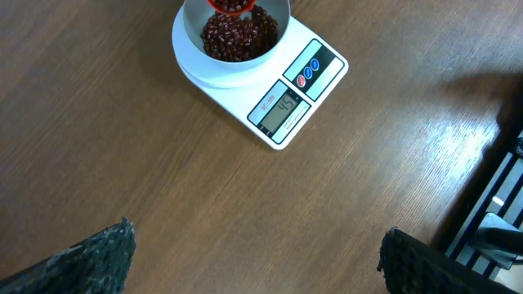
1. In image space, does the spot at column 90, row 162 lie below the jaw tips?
No
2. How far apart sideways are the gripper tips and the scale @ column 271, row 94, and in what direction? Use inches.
Right: 0.5 inches
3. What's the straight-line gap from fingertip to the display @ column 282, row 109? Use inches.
~10.3 inches
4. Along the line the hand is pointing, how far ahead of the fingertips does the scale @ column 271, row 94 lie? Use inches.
~10.5 inches
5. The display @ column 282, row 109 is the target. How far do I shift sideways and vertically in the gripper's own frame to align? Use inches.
Right: 1.0 inches; down: 1.4 inches
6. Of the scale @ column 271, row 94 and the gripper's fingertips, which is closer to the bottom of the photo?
The gripper's fingertips
